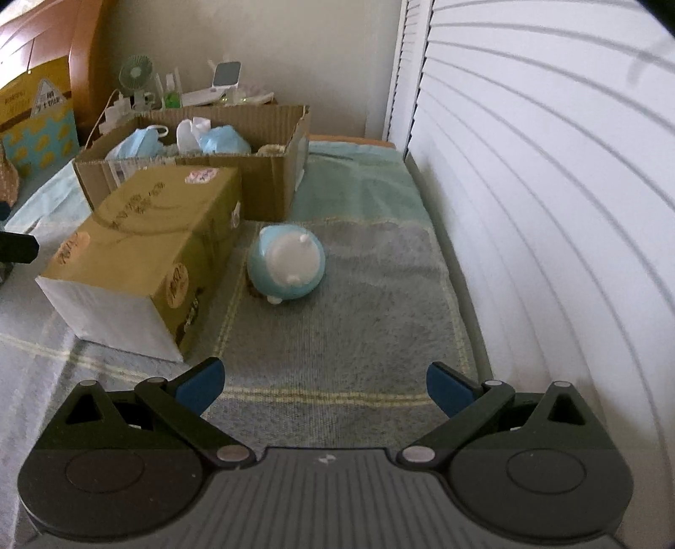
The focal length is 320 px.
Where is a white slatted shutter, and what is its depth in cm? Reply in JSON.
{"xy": [542, 145], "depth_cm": 13.2}
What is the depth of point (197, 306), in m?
0.177
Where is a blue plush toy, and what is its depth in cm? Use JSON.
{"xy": [287, 258], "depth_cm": 17.2}
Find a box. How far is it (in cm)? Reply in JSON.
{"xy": [132, 281], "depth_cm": 13.0}
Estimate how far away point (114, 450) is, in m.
0.047
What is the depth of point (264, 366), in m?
0.169
